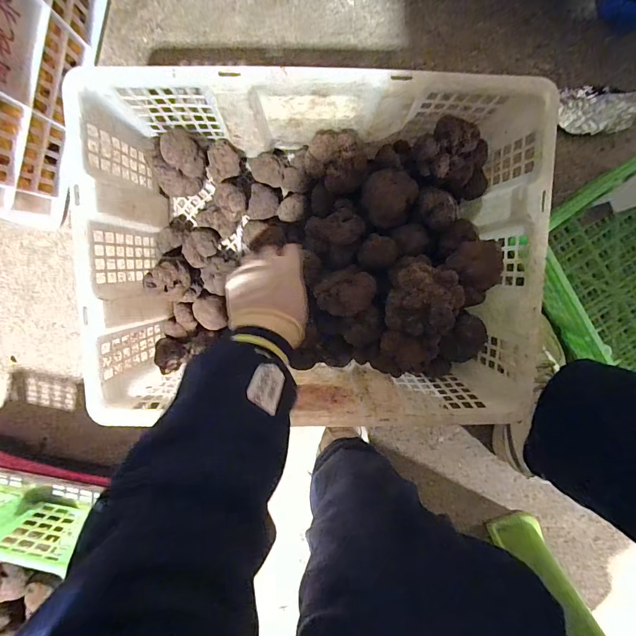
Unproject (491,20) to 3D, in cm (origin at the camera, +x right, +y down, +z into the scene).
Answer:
(22.7, -38.9, 50.7)

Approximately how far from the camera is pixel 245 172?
532 mm

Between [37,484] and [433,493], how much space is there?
21.68 inches

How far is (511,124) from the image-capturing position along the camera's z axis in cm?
42.3

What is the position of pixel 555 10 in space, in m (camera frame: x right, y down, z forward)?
(0.303, -0.394, 0.495)

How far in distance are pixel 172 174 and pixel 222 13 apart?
0.234 meters

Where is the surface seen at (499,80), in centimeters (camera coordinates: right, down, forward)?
(18.0, -23.4, 38.3)

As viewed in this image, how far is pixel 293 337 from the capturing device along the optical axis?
38.4 cm

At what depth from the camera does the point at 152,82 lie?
373 mm

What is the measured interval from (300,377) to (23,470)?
1.298 feet

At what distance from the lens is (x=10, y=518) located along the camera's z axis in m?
0.439

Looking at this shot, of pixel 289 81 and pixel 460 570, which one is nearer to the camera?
pixel 460 570

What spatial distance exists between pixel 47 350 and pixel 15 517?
22.5 cm

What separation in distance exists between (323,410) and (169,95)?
0.364m

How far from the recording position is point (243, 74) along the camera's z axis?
36.6 centimetres

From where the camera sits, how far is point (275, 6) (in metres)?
0.505

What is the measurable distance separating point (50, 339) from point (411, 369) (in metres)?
0.509

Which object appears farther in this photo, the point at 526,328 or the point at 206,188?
the point at 206,188

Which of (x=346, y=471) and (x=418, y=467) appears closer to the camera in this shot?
(x=346, y=471)

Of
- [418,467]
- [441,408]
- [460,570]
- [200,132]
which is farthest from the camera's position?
[418,467]

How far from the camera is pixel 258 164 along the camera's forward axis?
49.3 centimetres

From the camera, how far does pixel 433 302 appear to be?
0.425 m

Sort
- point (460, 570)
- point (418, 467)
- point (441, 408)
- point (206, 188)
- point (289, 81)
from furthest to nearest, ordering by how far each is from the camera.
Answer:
point (418, 467), point (206, 188), point (441, 408), point (289, 81), point (460, 570)
